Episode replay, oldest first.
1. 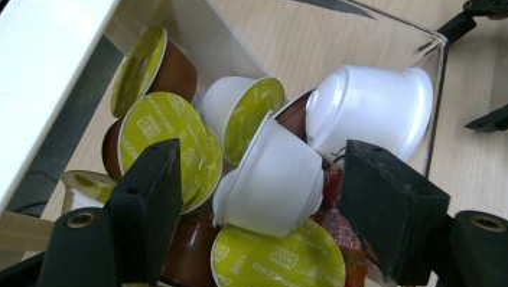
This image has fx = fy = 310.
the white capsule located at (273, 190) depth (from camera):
12cm
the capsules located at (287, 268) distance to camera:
12cm
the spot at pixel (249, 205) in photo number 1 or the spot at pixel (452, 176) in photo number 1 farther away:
the spot at pixel (452, 176) in photo number 1
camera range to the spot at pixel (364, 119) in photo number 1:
12cm
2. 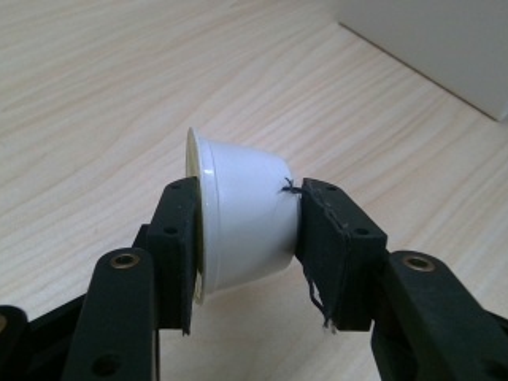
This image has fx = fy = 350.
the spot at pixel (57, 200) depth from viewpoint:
16cm
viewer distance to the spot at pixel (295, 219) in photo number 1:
12cm
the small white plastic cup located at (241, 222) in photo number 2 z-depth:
9cm
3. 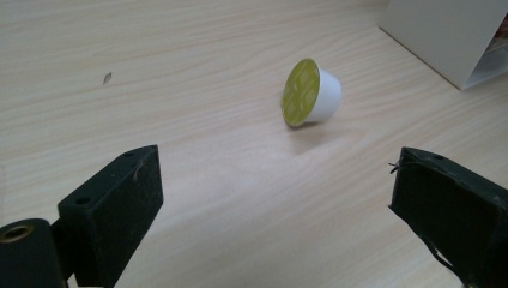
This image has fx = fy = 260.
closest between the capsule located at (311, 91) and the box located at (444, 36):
the capsule
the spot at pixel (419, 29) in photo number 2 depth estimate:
22cm
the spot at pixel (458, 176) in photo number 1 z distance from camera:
29cm
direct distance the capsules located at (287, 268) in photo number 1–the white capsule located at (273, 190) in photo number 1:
3cm
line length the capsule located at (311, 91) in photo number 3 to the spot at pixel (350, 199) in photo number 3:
8cm
